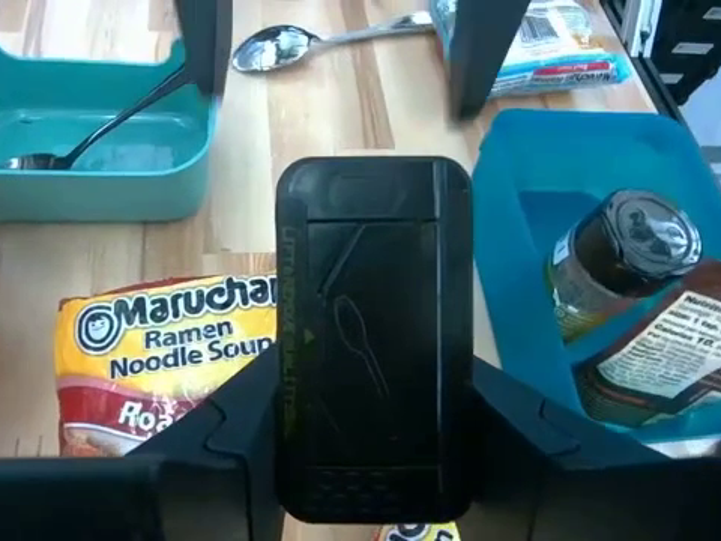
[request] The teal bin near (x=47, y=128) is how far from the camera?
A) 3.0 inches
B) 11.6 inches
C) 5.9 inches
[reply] B) 11.6 inches
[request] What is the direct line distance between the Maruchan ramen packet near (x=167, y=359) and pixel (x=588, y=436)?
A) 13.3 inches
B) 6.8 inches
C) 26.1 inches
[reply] B) 6.8 inches
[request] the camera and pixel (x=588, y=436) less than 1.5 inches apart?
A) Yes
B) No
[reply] B) No
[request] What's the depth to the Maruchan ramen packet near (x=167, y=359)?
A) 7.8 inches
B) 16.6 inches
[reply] A) 7.8 inches
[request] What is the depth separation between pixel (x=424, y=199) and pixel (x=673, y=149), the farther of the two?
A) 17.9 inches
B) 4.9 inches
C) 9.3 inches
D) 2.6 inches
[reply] C) 9.3 inches
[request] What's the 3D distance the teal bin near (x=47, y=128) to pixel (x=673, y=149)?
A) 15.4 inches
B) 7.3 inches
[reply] A) 15.4 inches
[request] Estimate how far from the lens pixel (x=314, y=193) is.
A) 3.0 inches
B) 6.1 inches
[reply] A) 3.0 inches
